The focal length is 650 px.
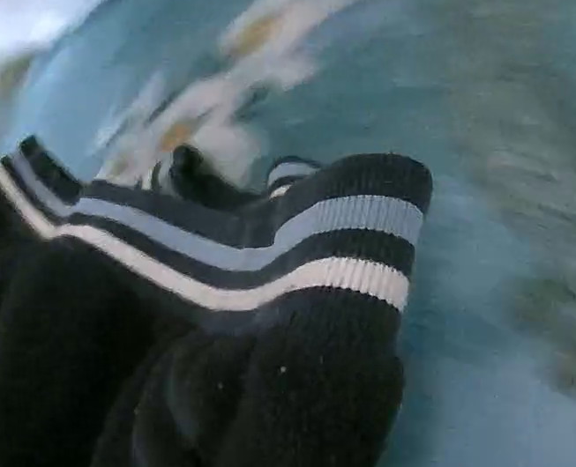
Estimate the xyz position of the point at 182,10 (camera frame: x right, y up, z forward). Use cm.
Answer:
(-7.2, 15.7, 43.8)

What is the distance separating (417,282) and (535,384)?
62mm

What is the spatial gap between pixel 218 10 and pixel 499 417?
0.308 metres

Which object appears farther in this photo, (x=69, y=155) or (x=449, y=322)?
(x=69, y=155)

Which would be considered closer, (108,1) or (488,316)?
(488,316)

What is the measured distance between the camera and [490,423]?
0.656 feet

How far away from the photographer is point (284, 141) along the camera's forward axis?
0.319m

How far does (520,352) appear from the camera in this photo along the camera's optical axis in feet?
0.661

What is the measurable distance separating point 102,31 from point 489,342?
17.11 inches

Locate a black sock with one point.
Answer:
(188, 333)

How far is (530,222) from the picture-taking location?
214 mm

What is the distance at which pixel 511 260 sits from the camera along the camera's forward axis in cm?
21.4

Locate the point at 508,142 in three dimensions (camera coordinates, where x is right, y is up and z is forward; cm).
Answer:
(7.9, 3.4, 22.9)

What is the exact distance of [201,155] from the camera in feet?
1.199

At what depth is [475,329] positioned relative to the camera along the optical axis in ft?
0.709

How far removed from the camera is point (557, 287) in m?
0.199

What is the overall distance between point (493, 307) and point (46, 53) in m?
0.538

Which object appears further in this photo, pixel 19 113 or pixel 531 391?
pixel 19 113
